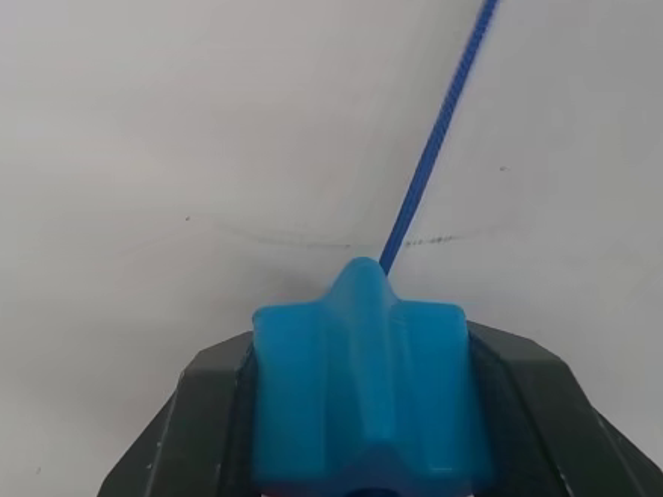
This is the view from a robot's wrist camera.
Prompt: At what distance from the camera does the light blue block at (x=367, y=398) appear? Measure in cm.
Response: 7.2 centimetres

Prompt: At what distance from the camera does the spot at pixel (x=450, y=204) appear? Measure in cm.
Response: 11.8 centimetres

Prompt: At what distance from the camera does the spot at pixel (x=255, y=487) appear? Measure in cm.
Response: 7.5 centimetres

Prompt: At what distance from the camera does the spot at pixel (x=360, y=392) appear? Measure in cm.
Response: 7.2 centimetres

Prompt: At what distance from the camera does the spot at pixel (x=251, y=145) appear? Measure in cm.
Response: 12.7 centimetres

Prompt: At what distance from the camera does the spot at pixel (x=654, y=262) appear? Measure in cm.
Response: 11.7 centimetres

